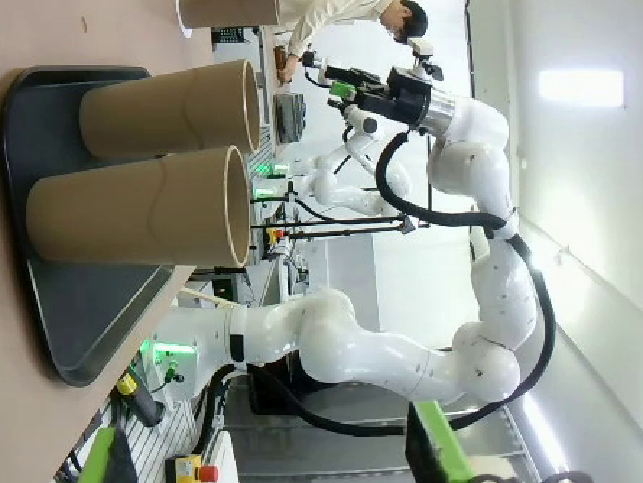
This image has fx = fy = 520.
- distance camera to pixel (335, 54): 12.2 ft
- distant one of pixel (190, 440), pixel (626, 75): pixel (626, 75)
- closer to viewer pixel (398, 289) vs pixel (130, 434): pixel (130, 434)
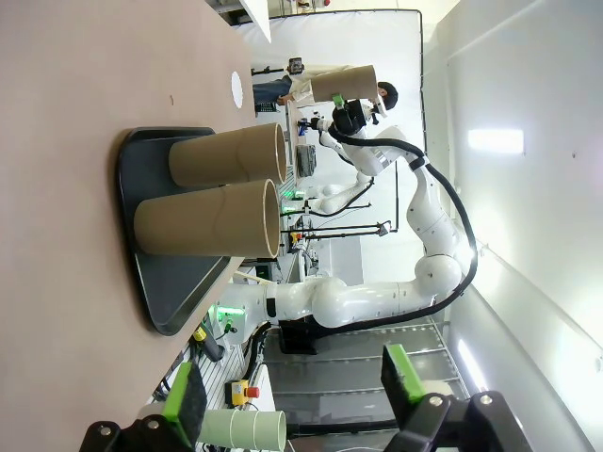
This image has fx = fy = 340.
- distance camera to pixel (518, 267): 7.9 ft
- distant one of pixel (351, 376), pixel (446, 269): pixel (351, 376)
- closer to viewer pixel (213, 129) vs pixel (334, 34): pixel (213, 129)
